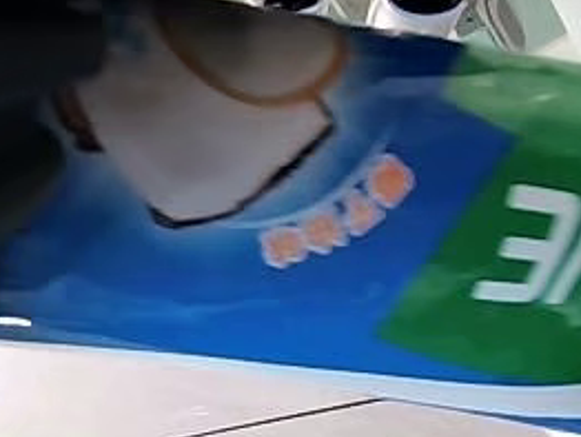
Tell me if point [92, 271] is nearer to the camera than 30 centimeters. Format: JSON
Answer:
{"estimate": true}
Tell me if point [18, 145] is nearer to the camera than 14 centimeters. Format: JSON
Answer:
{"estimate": true}
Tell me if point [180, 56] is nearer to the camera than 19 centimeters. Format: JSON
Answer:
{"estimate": true}
